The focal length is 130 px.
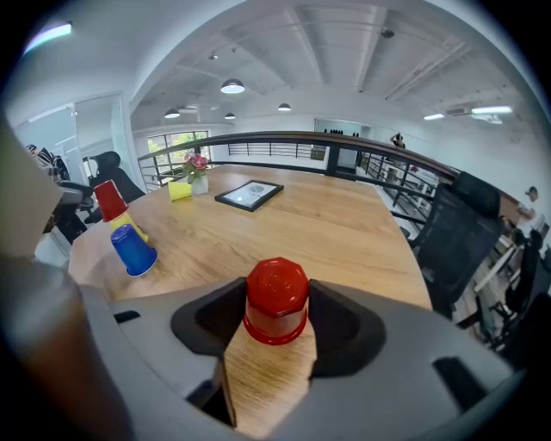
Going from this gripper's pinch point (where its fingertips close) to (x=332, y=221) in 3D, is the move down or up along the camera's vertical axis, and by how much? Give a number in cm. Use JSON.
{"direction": "up", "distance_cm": 4.4}

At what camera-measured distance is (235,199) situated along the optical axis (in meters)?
0.38

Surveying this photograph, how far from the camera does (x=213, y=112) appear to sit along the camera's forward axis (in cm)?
415.7

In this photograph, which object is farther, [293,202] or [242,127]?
[242,127]

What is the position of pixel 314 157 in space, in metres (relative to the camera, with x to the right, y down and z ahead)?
(1.528, -2.570, 5.070)

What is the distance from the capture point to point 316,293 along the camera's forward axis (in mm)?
78

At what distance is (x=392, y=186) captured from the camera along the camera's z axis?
64.4cm

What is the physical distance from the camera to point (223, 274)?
0.18m

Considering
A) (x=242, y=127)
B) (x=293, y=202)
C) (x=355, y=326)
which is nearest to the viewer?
(x=355, y=326)

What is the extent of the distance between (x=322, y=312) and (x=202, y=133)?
6906 mm

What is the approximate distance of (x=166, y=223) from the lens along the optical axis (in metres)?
0.28

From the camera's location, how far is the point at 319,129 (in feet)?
16.38

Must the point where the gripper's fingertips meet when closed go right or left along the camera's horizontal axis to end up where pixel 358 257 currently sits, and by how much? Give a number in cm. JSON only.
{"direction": "right", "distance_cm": 15.7}

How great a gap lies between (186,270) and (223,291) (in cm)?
17.3

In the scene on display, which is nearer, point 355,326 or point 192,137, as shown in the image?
point 355,326

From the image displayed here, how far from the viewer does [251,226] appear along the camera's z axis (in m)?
0.29

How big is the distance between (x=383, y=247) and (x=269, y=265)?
0.887ft

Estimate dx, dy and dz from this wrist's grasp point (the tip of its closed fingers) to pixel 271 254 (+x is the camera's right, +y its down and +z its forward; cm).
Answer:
(-0.5, 1.1, 11.5)

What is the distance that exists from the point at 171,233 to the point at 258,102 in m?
6.39

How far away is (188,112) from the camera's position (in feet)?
11.47

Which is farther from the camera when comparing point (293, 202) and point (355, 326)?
point (293, 202)

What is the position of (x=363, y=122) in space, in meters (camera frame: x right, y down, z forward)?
(3.330, -3.728, 3.840)

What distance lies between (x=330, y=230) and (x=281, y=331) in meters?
0.24

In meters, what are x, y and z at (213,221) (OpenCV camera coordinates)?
(-0.157, 0.009, 0.298)

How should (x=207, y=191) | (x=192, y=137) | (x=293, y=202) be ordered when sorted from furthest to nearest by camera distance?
(x=192, y=137) > (x=207, y=191) > (x=293, y=202)

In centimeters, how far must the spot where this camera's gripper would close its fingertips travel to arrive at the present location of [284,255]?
11.5

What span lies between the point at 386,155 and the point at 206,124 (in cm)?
640.5
